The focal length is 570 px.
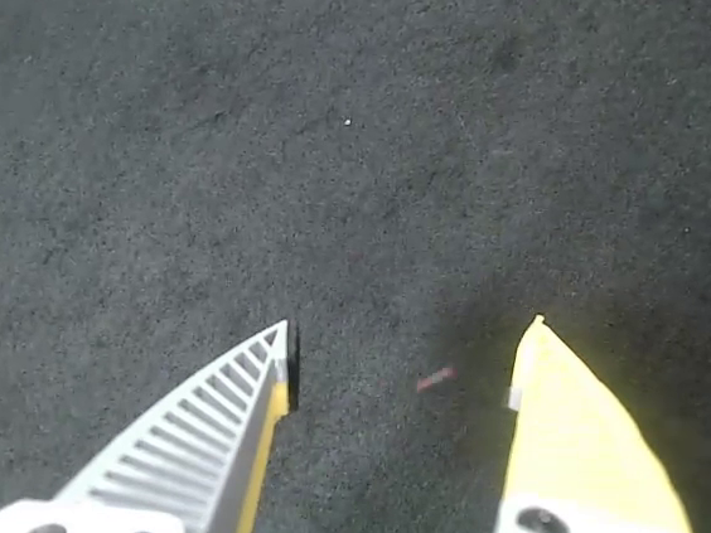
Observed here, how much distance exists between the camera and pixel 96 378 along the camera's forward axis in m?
0.21

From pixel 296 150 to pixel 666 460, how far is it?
0.16 meters

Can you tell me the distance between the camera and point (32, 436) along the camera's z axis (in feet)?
0.68

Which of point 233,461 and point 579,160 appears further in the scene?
point 579,160

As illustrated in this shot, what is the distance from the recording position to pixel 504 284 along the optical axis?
0.636ft

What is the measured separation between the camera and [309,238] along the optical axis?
7.82 inches

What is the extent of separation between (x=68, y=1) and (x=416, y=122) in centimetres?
13.4

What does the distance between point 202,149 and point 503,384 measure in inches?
5.18

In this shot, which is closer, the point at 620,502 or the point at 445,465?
the point at 620,502

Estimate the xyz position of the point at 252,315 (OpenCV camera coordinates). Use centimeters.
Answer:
(-3.6, 1.7, 20.1)

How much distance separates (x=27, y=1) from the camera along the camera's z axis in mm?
203

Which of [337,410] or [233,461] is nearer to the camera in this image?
[233,461]

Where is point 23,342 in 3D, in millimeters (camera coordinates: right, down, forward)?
(-123, 28, 207)

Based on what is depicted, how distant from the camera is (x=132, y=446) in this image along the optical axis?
0.09 meters

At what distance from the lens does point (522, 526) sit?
0.247 feet

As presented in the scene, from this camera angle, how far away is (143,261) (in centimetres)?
20.3

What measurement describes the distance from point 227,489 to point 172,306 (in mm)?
128

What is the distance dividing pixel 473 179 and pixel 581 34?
2.27 inches

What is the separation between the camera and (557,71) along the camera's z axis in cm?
19.1

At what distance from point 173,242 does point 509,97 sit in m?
0.13

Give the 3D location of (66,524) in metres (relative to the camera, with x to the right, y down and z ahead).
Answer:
(-0.036, 0.032, 0.071)
